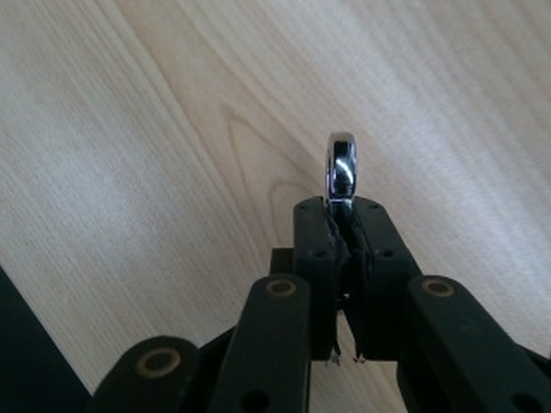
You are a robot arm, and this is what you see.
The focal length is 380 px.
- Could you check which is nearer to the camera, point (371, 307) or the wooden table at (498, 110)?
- I'd say point (371, 307).
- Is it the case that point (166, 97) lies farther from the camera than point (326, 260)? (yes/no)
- Yes
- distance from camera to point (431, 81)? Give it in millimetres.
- Maybe 124 mm.
